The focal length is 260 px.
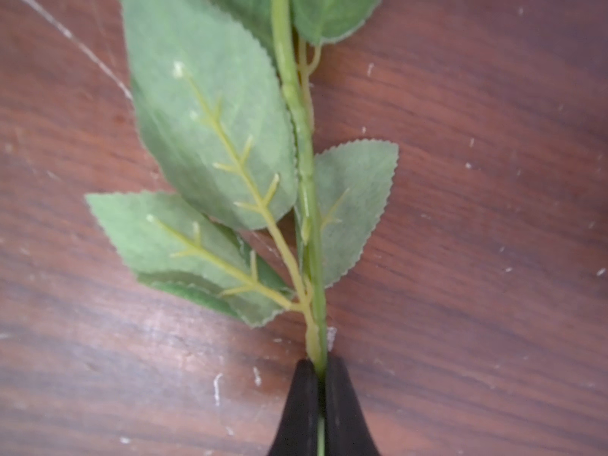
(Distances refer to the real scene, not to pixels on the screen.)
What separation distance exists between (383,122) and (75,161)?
0.344 ft

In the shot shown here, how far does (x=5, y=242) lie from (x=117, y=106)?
56mm

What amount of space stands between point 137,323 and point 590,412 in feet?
0.66

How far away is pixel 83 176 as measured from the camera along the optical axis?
8.5cm

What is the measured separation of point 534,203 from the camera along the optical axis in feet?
0.33

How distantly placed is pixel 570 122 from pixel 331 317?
0.12m

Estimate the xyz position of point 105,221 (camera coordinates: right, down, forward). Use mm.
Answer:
(-53, -2, 69)

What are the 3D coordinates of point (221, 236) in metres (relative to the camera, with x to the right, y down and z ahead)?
(-0.024, 0.002, 0.076)

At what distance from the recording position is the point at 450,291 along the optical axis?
103 millimetres

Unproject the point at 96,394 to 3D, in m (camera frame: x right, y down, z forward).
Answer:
(-0.076, 0.057, 0.094)

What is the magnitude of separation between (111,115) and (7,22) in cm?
3.6

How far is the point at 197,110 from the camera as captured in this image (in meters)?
0.07

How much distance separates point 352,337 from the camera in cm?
10.1

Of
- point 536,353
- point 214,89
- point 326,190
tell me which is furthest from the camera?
point 536,353

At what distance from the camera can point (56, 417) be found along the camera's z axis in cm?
9.4

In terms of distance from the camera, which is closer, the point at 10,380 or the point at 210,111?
the point at 210,111

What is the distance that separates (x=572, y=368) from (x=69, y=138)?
0.22m

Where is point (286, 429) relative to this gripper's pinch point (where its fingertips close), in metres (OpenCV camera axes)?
(-0.006, -0.003, -0.030)

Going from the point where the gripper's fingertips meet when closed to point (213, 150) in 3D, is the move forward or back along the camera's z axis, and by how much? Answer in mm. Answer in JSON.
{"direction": "back", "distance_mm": 25}

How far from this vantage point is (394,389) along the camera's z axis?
106 mm

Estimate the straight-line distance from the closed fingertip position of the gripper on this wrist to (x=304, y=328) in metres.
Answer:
0.01

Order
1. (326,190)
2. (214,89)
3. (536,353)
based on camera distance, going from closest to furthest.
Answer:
(214,89) < (326,190) < (536,353)

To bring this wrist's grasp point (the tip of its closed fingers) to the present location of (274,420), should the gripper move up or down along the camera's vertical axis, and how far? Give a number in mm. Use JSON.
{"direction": "down", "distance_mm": 21}

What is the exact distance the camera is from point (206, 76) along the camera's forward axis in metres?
0.07

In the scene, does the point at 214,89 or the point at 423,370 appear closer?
the point at 214,89

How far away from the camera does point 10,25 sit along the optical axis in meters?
0.08

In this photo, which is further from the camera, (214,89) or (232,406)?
(232,406)
